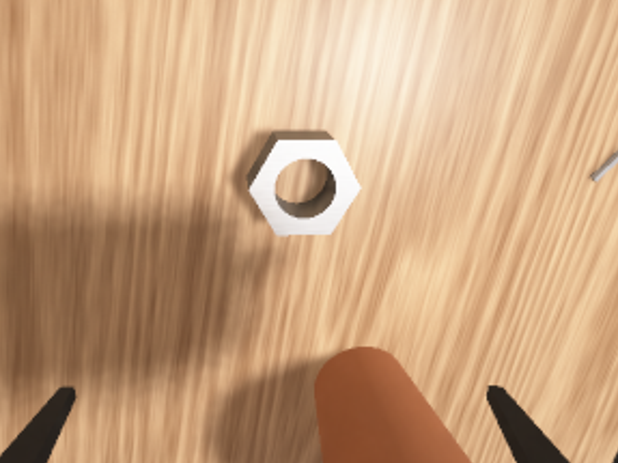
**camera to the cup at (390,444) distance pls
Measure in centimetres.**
19.8

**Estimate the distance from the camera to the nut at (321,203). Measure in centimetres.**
22.4

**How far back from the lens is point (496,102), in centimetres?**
23.4

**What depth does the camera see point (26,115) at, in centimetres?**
20.4

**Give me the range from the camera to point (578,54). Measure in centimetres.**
23.2

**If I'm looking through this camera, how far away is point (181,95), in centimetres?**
21.2

